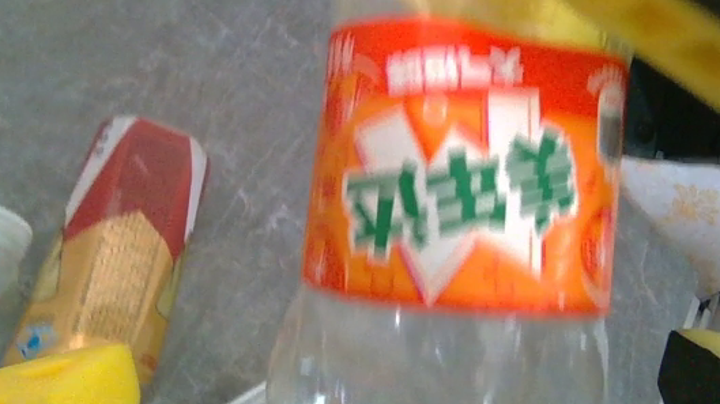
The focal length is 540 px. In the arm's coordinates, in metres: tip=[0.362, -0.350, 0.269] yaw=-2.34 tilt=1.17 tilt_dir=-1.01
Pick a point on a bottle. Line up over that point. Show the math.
Bottle: pixel (456, 185)
Where the gripper would land: (396, 357)
Error right in the picture ≈ -0.009 m, ignoring height (the point only appears right of the landing spot because of the viewpoint)
Error up in the picture ≈ 0.012 m
Picture right, in the arm's axes = (cos(yaw), sin(yaw)) = (cos(-2.34), sin(-2.34)) = (-0.696, -0.718)
Picture up, in the arm's axes = (-sin(yaw), cos(yaw)) = (0.718, -0.696)
Move = error right · picture right + error up · picture up = -0.009 · (-0.696, -0.718) + 0.012 · (0.718, -0.696) = (0.015, -0.002) m
New position = tip + move = (0.362, -0.350) + (0.015, -0.002) = (0.377, -0.352) m
Length of the move = √(0.015² + (-0.002)²) = 0.015 m
Lined up already (within 0.02 m)? 0.015 < 0.02, so yes
